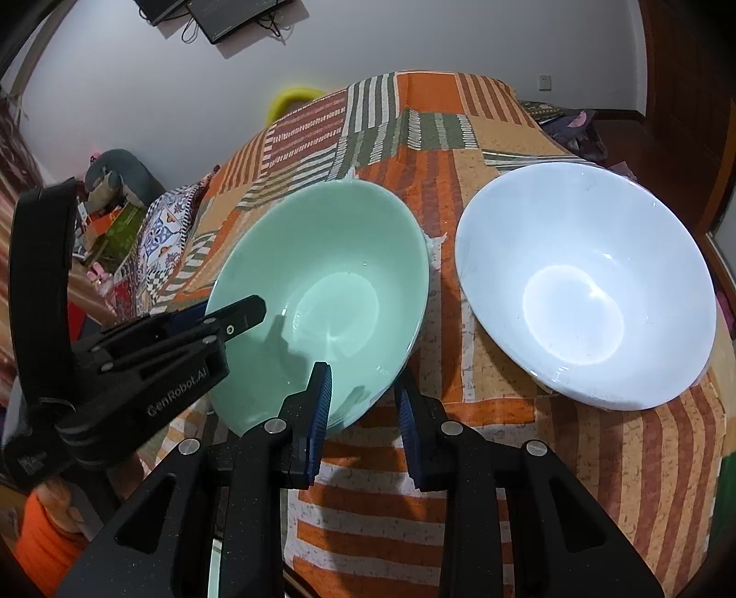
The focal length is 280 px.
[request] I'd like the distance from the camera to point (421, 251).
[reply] about 4.5 in
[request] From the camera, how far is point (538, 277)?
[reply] about 5.5 in
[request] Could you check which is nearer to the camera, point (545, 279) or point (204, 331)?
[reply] point (204, 331)
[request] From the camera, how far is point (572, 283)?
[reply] about 5.1 in
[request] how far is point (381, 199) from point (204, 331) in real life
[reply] about 4.2 in
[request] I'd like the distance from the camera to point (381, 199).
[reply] about 5.3 in
